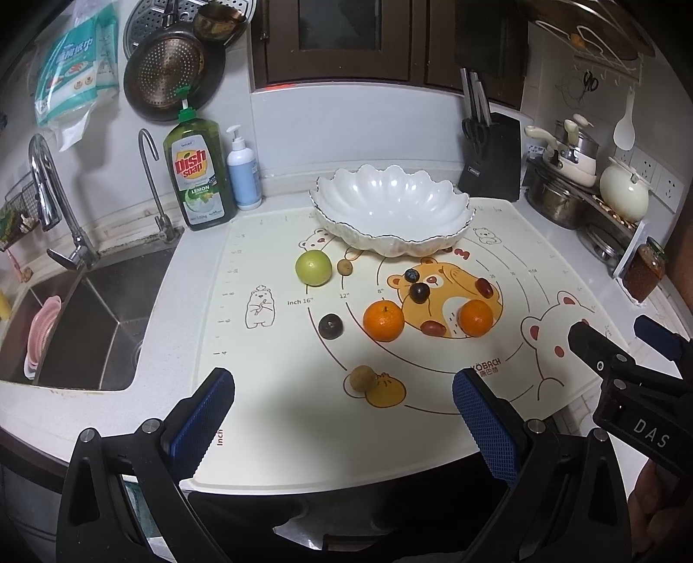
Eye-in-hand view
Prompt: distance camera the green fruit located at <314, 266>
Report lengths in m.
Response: 0.341 metres

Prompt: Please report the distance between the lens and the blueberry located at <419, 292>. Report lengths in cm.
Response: 33.3 centimetres

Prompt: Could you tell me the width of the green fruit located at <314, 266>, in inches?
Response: 1.8 inches

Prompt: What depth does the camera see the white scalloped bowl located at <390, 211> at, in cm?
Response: 50.3 centimetres

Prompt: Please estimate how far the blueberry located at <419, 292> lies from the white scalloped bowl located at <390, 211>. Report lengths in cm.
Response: 23.3 centimetres

